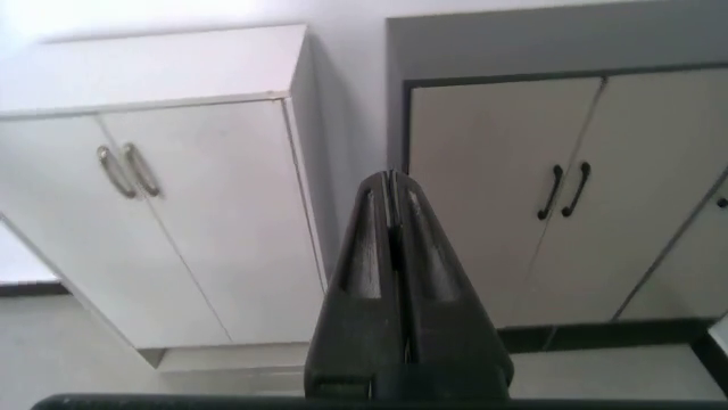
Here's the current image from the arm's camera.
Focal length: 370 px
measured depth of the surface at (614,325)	1099mm.
